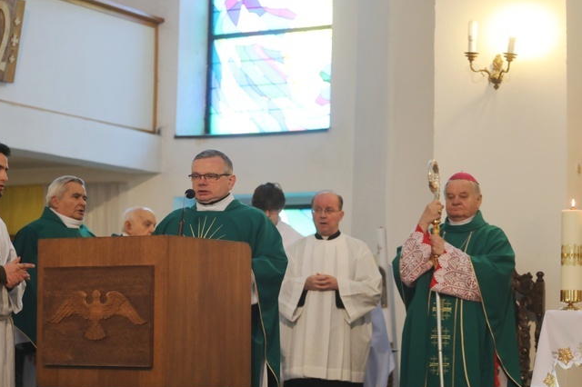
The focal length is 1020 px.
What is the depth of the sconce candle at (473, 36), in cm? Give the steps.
Endpoints: (473, 20), (471, 52)
Real size ≈ 24.0 cm
Apparent size = √((473 - 471)² + (52 - 20)²) = 32 px
Distance from the camera = focal length × real size / apparent size = 1020 × 24.0 / 32 = 765.0 cm
